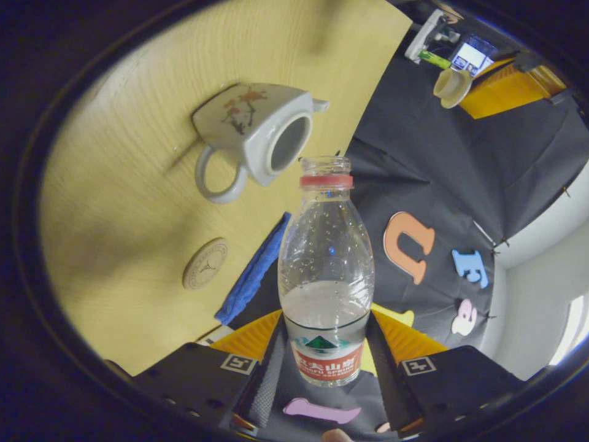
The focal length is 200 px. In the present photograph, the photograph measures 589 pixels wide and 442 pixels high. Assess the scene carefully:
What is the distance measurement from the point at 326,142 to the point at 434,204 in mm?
872

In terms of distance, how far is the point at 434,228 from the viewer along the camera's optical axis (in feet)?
2.91

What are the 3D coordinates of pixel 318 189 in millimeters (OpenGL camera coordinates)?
(13, 19, -107)

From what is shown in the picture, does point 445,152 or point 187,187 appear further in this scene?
point 445,152

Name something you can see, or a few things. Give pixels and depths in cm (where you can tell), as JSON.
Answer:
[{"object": "white teapot", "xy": [250, 131], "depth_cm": 12.1}, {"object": "teapot lid", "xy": [451, 86]}, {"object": "water bottle", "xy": [325, 270]}]

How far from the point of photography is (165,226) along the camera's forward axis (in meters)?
0.20

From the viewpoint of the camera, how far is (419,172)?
38.63 inches

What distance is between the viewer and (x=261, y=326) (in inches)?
4.39

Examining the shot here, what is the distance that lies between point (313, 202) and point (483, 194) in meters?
1.39

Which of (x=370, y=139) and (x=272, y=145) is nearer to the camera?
(x=272, y=145)

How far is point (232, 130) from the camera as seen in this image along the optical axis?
4.95 inches

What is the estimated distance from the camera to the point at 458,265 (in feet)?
2.71

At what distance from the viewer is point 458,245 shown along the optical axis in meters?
0.89

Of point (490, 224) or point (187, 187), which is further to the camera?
point (490, 224)

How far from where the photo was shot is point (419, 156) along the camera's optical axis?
35.31 inches

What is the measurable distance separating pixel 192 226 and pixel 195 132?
0.459ft

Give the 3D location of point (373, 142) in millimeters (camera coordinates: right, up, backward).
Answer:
(435, 517, -982)

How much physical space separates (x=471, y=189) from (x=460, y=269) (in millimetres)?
581
